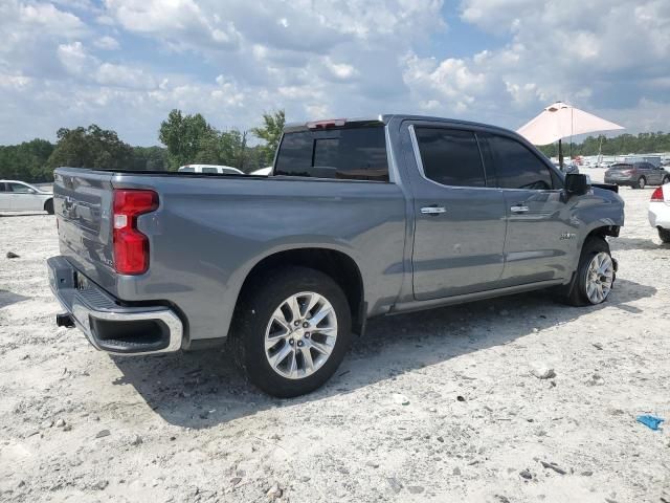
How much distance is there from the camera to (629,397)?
140 inches

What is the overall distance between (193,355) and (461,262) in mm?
2274

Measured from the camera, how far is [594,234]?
230 inches

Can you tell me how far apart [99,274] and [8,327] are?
250cm

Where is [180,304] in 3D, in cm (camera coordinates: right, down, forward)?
(-86, 29, 296)

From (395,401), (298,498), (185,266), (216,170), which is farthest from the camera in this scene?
(216,170)

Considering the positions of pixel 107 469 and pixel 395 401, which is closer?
pixel 107 469

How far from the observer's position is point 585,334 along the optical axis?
15.9 feet

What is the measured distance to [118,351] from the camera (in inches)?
112

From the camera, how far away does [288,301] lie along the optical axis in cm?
333

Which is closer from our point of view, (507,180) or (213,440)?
(213,440)

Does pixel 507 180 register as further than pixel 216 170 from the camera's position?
No

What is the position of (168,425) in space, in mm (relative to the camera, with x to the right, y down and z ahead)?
(-988, 1032, 3141)

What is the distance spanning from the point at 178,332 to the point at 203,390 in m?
0.85

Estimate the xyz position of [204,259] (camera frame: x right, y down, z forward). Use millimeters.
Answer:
(-732, 44, 2980)

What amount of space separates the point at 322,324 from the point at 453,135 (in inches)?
78.3

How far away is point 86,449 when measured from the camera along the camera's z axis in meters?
2.88

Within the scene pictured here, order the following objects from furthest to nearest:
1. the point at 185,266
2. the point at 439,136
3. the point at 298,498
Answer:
1. the point at 439,136
2. the point at 185,266
3. the point at 298,498

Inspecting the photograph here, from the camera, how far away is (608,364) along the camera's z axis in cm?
414

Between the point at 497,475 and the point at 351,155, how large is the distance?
260 cm

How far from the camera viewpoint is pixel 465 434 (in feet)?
10.0

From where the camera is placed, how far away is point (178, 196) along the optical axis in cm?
286

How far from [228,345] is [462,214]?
208cm
